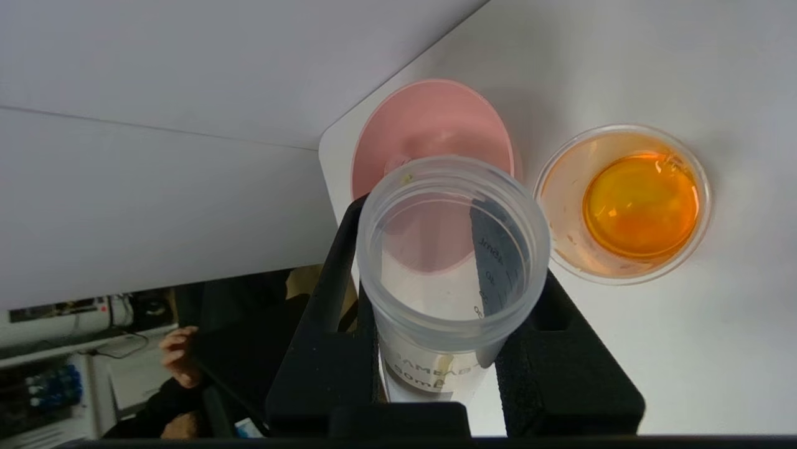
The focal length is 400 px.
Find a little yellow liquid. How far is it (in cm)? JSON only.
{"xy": [640, 197], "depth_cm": 28.2}
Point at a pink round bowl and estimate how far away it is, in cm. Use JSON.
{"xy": [436, 120], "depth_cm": 34.6}
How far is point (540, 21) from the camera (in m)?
0.32
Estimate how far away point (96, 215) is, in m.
0.46
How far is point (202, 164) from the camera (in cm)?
44.3
